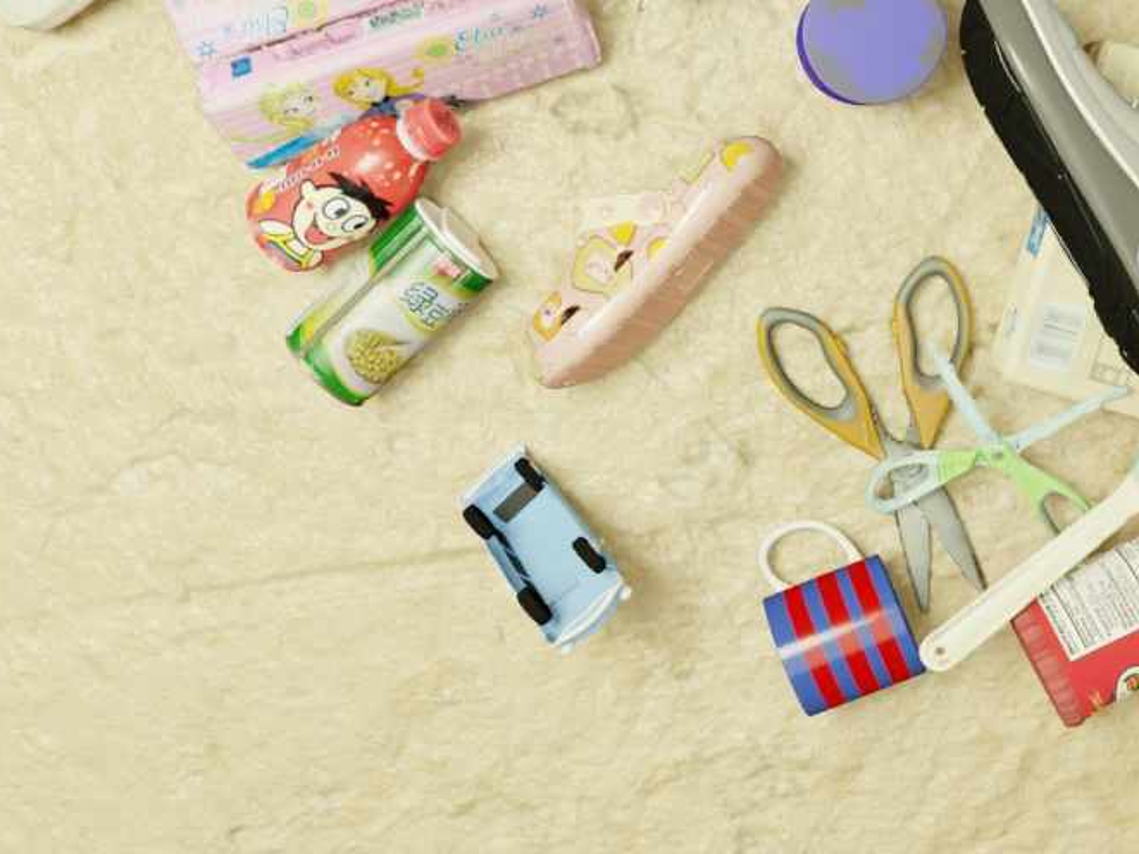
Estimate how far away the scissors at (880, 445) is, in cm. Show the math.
Edges: (828, 326), (921, 610)
Actual span across the line of sight: about 18.4 cm
Span in pixels = sqrt((921 - 828)^2 + (610 - 326)^2) = 299 px
Focal length: about 1580 px
Depth = focal length * actual span / span in pixels = 1580 * 18.4 / 299 = 97.2 cm
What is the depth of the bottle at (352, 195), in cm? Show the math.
Edges: (257, 246), (454, 112)
Actual span across the line of sight: about 14.1 cm
Span in pixels = sqrt((454 - 257)^2 + (246 - 112)^2) = 238 px
Depth = focal length * actual span / span in pixels = 1580 * 14.1 / 238 = 93.6 cm
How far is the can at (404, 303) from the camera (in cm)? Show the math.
Edges: (313, 375), (469, 226)
Actual span across the line of sight: about 13.0 cm
Span in pixels = sqrt((469 - 313)^2 + (375 - 226)^2) = 216 px
Depth = focal length * actual span / span in pixels = 1580 * 13.0 / 216 = 95.1 cm
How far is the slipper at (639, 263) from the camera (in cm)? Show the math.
Edges: (754, 135), (538, 380)
Actual span across the line of sight: about 19.5 cm
Span in pixels = sqrt((754 - 538)^2 + (380 - 135)^2) = 327 px
Depth = focal length * actual span / span in pixels = 1580 * 19.5 / 327 = 94.2 cm
